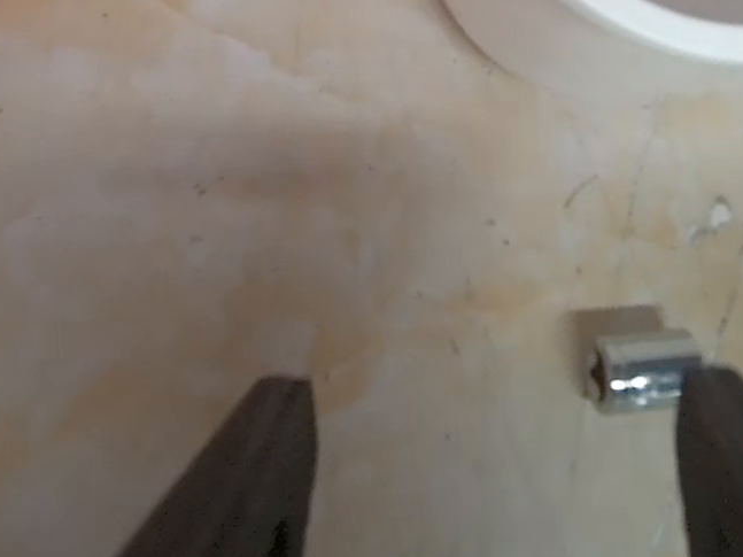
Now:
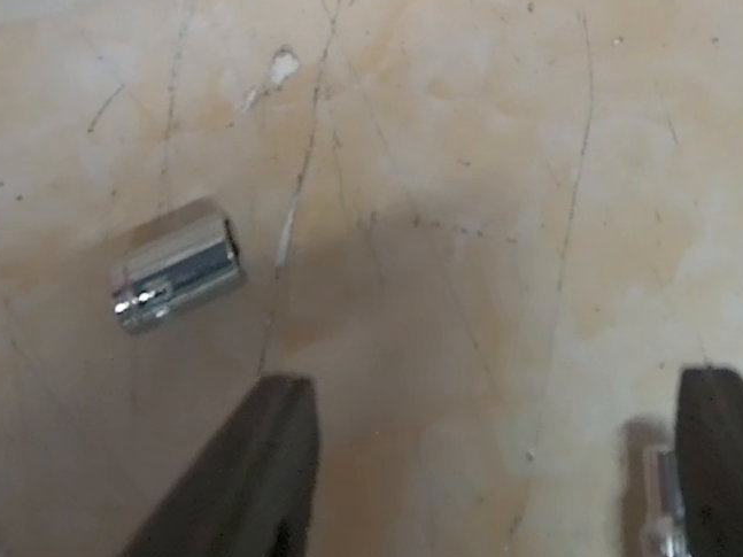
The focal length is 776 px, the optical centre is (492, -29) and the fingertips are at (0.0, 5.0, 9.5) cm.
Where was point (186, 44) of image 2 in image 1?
[648, 160]
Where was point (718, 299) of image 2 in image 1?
out of view
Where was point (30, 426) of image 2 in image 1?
[490, 458]
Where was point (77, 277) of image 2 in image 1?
[541, 333]
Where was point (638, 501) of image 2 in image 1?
out of view
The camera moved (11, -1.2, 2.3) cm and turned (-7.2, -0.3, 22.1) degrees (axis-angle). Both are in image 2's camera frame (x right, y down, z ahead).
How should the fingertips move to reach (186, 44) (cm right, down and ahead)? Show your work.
Same point in image 1: (648, 160)
Lens distortion: small
With the camera's turn undone = (648, 160) rotated by (7.2, 0.3, -22.1) degrees = (690, -10)
Parallax in x = 690 - 186 = 504 px
Pixels from centre = 690 - 492 = 198 px
Depth = (focal length × move right - pixels from centre × move ahead) / parallax = (776 × 11 - 198 × 2.3) / 504 = (8536 - 455.4) / 504 = 8080.6 / 504 = 16.0 cm
Right of the camera = (x - centre x) × depth / focal length = (186 - 492) × 16.0 / 776 = -6.3 cm
Down from the camera = (y - centre y) × depth / focal length = (44 - (-29)) × 16.0 / 776 = 1.5 cm
Offset = (right, down, depth) - fingertips = (-6.3, 1.5, 16.0) - (0.0, 5.0, 9.5) = (-6.3, -3.5, 6.5) cm
Between the fingers? no
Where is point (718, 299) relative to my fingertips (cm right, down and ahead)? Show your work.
Same point in image 1: out of view, so can't triangulate
Depth by eye ≈ 15.6 cm
Right of the camera ≈ 4.5 cm
Down from the camera ≈ 6.2 cm
Offset = (right, down, depth) - fingertips = (4.5, 6.2, 15.6) - (0.0, 5.0, 9.5) = (4.5, 1.2, 6.1) cm
Between the fingers? no
